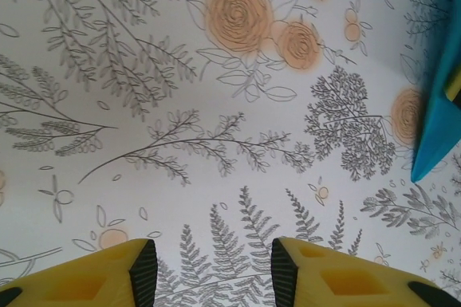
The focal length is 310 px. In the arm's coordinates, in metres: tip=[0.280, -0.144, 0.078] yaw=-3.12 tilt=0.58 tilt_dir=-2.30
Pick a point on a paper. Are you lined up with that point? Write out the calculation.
Paper: pixel (211, 101)
Spot straight below the gripper: (159, 203)
Offset right in the picture ~ 0.029 m
Offset up in the picture ~ 0.050 m
Picture right, in the arm's axes = (cos(yaw), sin(yaw)) = (cos(-3.12), sin(-3.12)) = (-1.000, -0.022)
Picture up, in the arm's axes = (-sin(yaw), cos(yaw)) = (0.022, -1.000)
Move = offset right * picture right + offset up * picture up = 0.029 * (-1.000, -0.022) + 0.050 * (0.022, -1.000) = (-0.028, -0.051) m
Target = tip + move = (0.280, -0.144) + (-0.028, -0.051) = (0.252, -0.195) m
Distance to move = sqrt((-0.028)**2 + (-0.051)**2) = 0.058 m
Lined up (within 0.02 m)? 0.058 >= 0.02, so no
